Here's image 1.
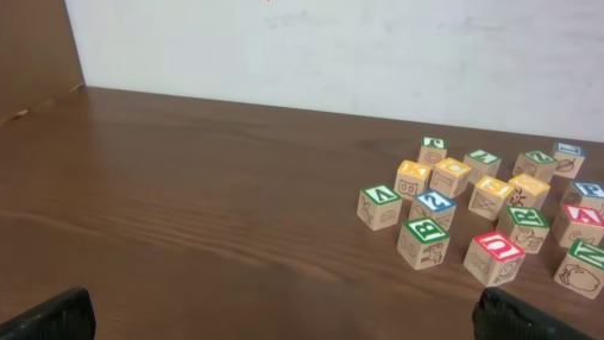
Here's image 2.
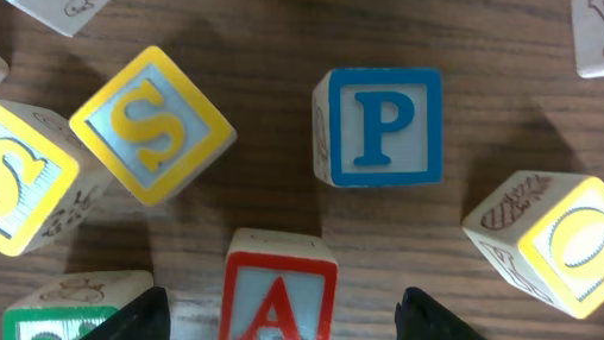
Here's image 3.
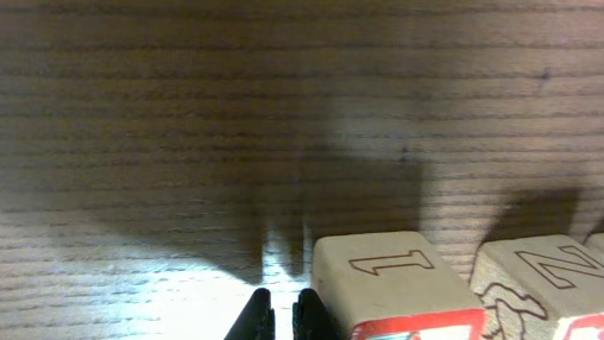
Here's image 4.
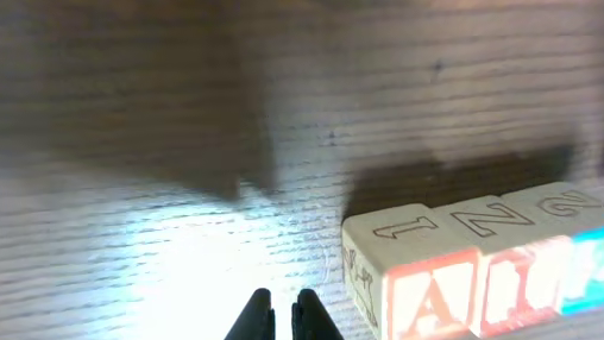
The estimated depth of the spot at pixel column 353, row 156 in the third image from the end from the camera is 100 millimetres.
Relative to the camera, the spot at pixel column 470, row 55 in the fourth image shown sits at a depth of 120 millimetres.
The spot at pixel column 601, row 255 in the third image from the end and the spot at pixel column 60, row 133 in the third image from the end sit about 151 millimetres from each other.
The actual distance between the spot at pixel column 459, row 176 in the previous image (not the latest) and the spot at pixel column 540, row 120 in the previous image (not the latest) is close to 24 millimetres.
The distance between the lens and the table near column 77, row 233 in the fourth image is 103 millimetres.
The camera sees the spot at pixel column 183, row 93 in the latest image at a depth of 99 millimetres.
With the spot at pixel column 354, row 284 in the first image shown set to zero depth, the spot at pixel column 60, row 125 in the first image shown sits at 228 millimetres.
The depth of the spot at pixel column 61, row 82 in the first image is 636 millimetres.
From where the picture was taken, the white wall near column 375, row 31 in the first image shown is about 555 millimetres away.
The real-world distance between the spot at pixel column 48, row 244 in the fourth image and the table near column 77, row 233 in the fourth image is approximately 8 millimetres.
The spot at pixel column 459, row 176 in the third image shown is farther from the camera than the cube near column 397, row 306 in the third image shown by 23 millimetres.
